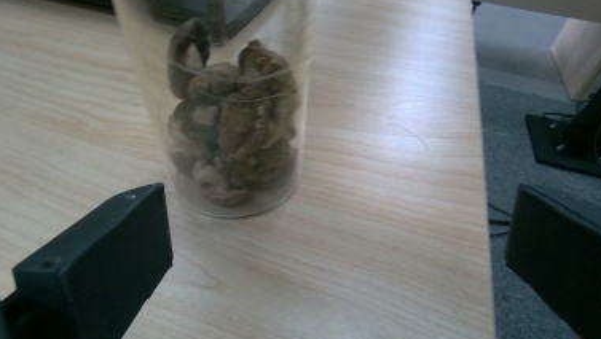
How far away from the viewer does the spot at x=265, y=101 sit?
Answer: It's about 122 mm away.
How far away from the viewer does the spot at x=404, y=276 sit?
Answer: It's about 138 mm away.
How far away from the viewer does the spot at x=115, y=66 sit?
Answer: It's about 243 mm away.
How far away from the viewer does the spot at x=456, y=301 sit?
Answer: It's about 131 mm away.
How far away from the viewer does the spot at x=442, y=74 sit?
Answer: It's about 258 mm away.
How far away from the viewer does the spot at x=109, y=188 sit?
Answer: It's about 163 mm away.
